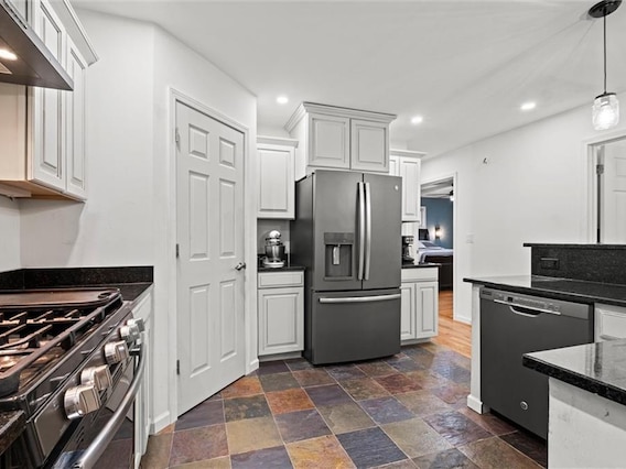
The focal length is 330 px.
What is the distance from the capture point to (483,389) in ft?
7.31

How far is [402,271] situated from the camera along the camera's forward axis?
11.7 feet

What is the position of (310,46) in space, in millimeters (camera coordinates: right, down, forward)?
(-22, -1304, 2318)

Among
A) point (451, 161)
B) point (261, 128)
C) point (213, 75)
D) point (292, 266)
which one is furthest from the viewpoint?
point (451, 161)

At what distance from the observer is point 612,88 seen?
10.1 ft

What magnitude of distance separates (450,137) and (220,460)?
434cm

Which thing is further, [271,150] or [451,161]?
[451,161]

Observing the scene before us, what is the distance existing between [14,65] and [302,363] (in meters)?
2.82

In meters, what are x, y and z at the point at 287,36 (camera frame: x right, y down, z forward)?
(-0.17, -1.31, 2.20)

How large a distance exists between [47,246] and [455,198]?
15.8ft

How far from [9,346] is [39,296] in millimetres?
622

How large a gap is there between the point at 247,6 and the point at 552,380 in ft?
7.17

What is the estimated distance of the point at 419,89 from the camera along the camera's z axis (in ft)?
9.96

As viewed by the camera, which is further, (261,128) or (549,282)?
(261,128)

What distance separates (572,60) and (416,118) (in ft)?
4.74

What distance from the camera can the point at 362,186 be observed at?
3085mm

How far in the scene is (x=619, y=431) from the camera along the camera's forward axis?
67 centimetres

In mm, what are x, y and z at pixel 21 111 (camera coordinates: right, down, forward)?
(-1041, -438, 1149)

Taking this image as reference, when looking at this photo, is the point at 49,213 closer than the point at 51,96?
No

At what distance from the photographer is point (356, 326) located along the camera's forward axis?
10.1 feet

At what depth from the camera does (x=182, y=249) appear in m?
2.14

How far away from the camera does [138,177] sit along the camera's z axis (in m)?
1.92

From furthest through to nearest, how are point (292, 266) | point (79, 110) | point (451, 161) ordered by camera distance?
point (451, 161) > point (292, 266) > point (79, 110)
